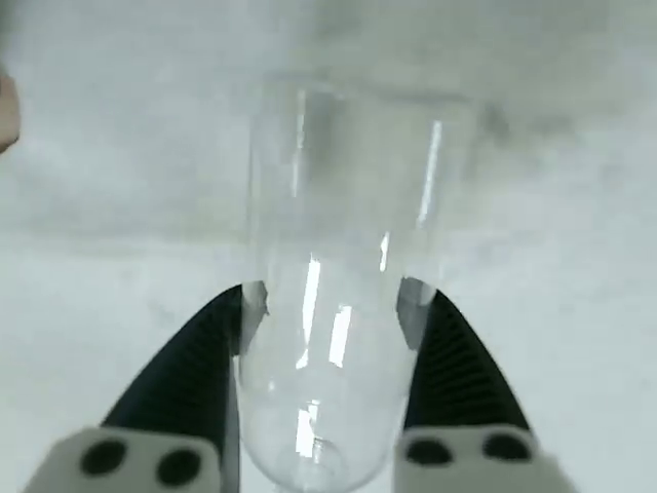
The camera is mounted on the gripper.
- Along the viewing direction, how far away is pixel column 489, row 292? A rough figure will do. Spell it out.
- Seventeen centimetres
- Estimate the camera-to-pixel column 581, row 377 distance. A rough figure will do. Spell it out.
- Eighteen centimetres
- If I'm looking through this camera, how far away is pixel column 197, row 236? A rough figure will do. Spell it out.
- Sixteen centimetres
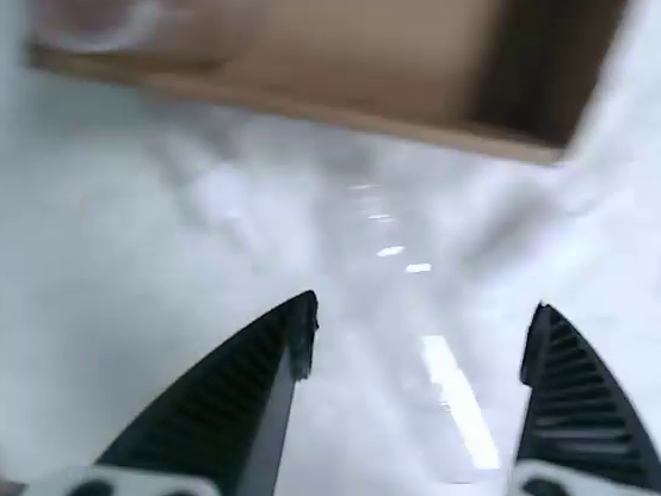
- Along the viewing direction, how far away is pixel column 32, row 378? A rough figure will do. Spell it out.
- Twenty-five centimetres
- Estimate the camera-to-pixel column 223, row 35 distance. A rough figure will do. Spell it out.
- Twenty centimetres
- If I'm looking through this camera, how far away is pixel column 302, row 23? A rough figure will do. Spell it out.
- Nineteen centimetres
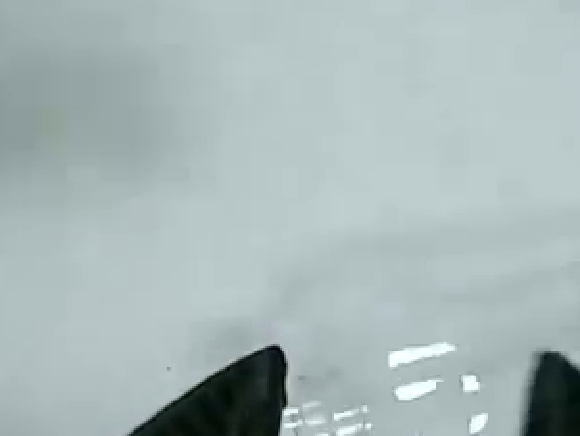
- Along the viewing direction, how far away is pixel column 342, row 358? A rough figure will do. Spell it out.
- Twenty-one centimetres
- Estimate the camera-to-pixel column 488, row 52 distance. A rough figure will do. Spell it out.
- Twenty-one centimetres
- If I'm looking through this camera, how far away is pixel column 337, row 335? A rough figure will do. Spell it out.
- Twenty-one centimetres
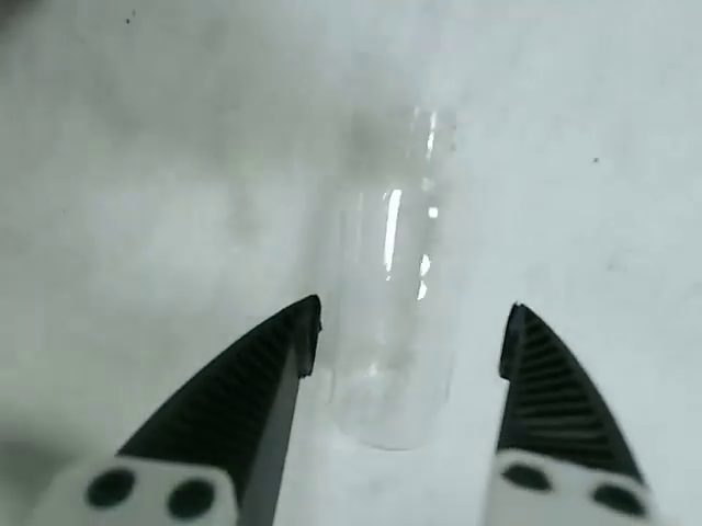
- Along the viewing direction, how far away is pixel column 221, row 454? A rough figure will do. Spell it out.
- Eight centimetres
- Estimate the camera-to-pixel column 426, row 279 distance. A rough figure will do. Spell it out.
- Nineteen centimetres
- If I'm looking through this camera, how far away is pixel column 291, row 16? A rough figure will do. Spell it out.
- Fifteen centimetres
